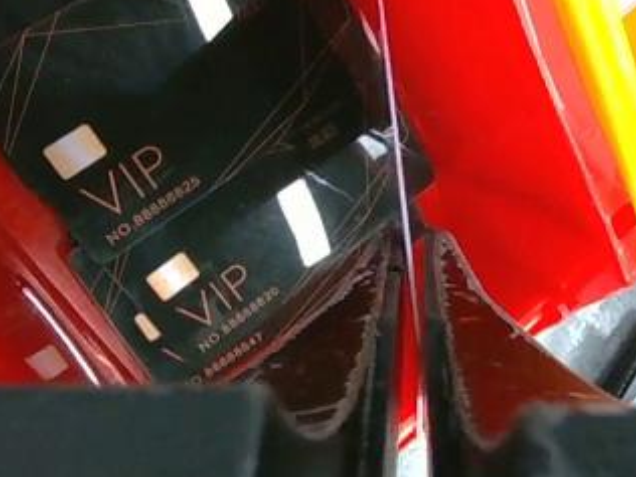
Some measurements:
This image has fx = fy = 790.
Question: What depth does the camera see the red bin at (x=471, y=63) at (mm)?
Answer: 165 mm

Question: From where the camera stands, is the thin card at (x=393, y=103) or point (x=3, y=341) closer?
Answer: point (x=3, y=341)

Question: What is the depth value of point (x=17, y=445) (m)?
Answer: 0.035 m

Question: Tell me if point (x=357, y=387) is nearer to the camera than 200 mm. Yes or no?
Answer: yes

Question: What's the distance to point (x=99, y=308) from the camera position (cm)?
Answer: 20.0 cm

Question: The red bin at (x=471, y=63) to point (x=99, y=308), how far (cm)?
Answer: 10.6 cm

